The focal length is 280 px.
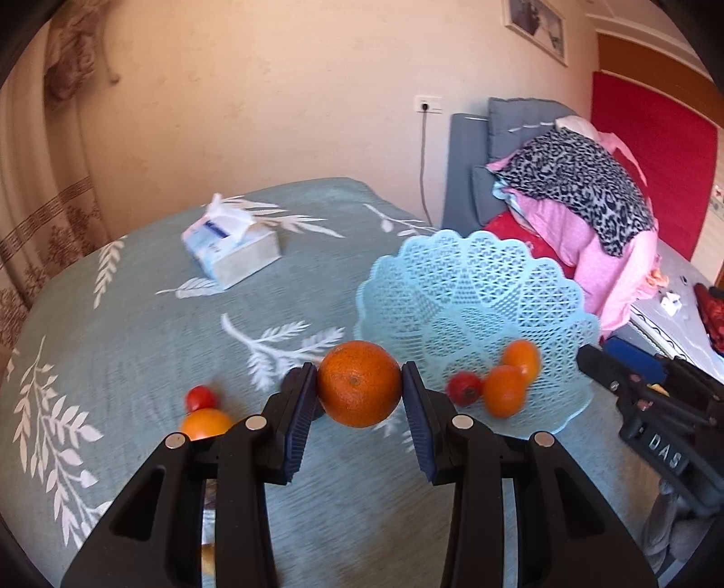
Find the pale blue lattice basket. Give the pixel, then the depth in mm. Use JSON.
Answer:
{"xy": [475, 289], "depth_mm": 280}

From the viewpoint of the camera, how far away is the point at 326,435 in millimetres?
189

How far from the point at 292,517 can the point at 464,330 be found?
0.217 meters

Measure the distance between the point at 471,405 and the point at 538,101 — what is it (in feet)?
6.428

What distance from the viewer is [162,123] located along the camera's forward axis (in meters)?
0.664

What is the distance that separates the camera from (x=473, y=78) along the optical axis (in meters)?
1.113

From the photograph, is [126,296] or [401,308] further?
[126,296]

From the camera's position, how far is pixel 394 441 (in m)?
0.185

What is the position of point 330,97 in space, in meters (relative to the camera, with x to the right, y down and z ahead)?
(-0.117, -0.828, 0.925)

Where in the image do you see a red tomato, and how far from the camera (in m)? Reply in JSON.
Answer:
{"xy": [463, 388], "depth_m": 0.190}

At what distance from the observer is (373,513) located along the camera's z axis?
144 millimetres

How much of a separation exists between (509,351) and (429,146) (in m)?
1.392

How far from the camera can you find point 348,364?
0.373 feet

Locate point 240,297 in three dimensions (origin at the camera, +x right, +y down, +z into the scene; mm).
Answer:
(-134, -1, 295)

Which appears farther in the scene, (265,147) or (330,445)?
(265,147)

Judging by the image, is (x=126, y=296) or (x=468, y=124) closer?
(x=126, y=296)

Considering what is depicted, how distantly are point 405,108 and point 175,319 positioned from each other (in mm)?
1321

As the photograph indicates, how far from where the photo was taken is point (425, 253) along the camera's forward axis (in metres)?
0.276

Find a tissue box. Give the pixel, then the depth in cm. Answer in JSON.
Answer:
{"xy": [233, 253], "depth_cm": 29.5}

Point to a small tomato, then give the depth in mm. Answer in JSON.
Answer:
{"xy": [200, 398], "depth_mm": 184}

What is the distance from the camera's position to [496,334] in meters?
0.246
